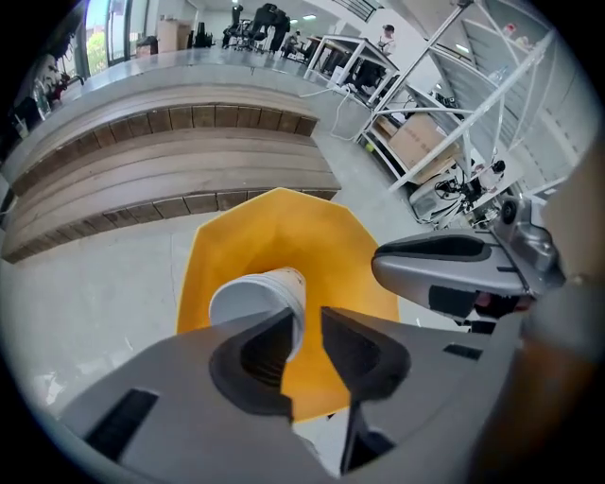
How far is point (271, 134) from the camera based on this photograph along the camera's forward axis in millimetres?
507

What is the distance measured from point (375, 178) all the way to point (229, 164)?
0.938m

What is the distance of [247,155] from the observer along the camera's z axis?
1.349ft

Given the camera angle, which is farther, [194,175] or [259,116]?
[259,116]

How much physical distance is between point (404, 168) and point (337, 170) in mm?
534

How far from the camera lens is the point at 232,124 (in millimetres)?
434

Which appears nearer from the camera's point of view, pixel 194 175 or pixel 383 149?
pixel 194 175

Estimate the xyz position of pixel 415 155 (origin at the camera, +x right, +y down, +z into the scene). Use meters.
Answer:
(0.753, -0.569, 0.732)

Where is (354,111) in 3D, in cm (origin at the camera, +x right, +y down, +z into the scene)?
(37.7, -95.0, 80.5)

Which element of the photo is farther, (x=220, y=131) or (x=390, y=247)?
(x=220, y=131)

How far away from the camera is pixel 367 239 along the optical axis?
6.94 inches

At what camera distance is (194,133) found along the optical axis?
1.200ft

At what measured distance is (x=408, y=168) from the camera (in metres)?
0.798

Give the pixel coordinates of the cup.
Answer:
(256,302)

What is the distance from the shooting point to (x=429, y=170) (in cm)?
71.6

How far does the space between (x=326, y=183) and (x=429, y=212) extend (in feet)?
3.131

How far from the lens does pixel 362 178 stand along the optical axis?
0.825 meters

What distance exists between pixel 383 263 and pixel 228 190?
39.0cm
